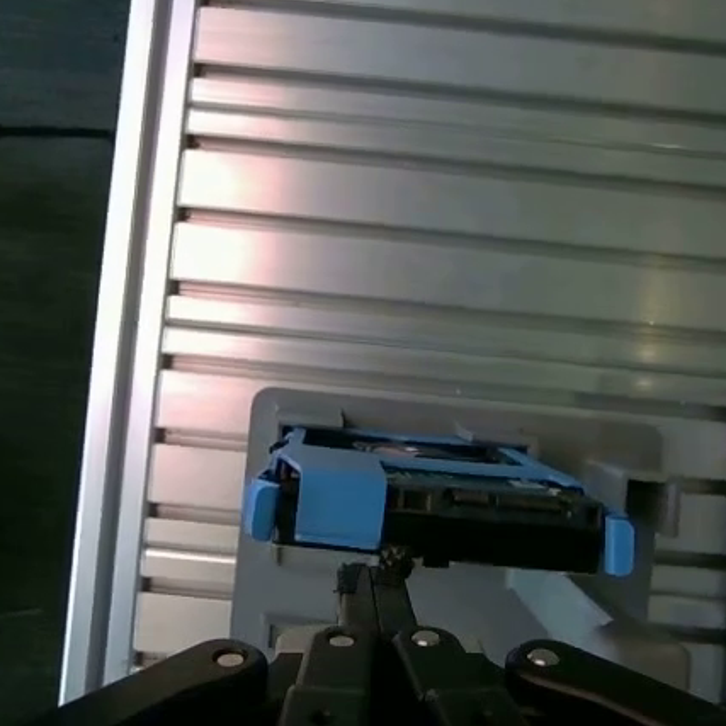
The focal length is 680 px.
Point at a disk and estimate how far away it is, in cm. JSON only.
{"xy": [441, 497], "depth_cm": 20.5}
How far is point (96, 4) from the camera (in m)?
1.209
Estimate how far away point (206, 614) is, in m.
0.355
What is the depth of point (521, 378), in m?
0.360
